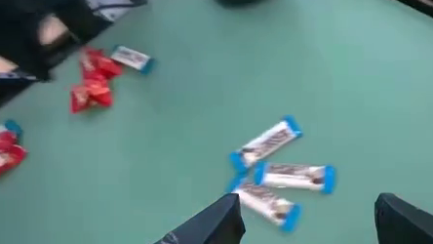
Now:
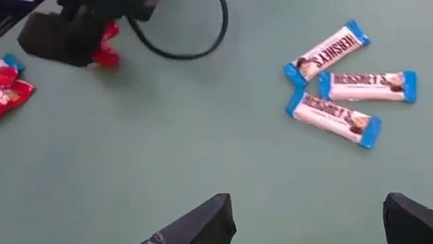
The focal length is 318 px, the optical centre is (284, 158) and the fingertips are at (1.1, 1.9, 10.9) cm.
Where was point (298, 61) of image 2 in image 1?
[242, 151]
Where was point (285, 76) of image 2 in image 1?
[229, 163]
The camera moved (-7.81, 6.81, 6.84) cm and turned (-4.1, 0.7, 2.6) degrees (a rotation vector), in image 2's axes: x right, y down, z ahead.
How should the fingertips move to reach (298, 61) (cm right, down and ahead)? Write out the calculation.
In image 1: (242, 151)
Lens distortion: small
Corrected for the turn = (242, 151) rotated by (4.1, -0.7, -2.6) degrees = (237, 130)
Shift in y = 130 - 61 = 69 px
Pixels from centre = 130 - 158 = -28 px
Depth = (focal length * move down - pixels from centre * move ahead) / shift = (318 * 6.81 - (-28) * 6.84) / 69 = (2165.58 - (-191.52)) / 69 = 2357.1 / 69 = 34.2 cm
Right of the camera = (x - centre x) * depth / focal length = (298 - 284) * 34.2 / 318 = 1.5 cm
Down from the camera = (y - centre y) * depth / focal length = (61 - 158) * 34.2 / 318 = -10.4 cm
Offset = (right, down, depth) - fingertips = (1.5, -10.4, 34.2) - (1.1, 1.9, 10.9) = (0.4, -12.3, 23.3) cm
Would the fingertips close on that exact spot? no
